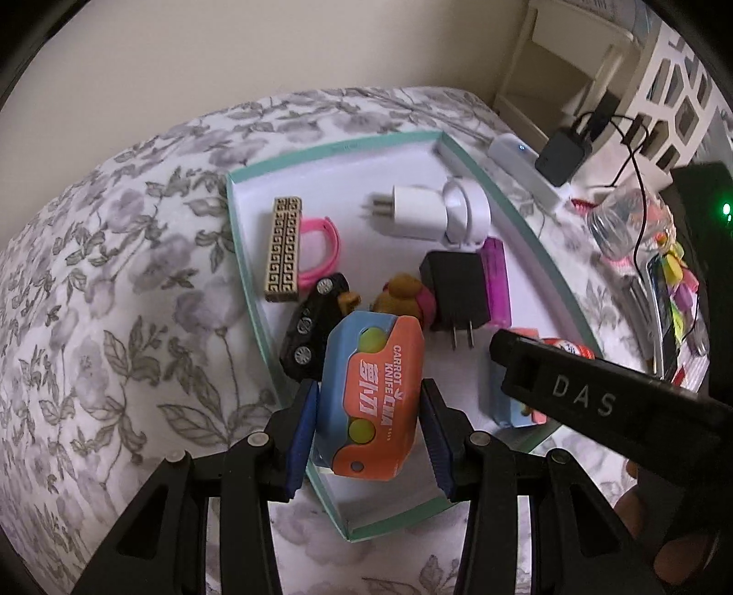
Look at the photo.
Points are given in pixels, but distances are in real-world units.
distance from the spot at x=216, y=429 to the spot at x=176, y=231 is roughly 184mm
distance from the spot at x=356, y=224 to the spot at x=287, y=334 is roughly 113mm
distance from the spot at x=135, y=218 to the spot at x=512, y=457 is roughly 365mm
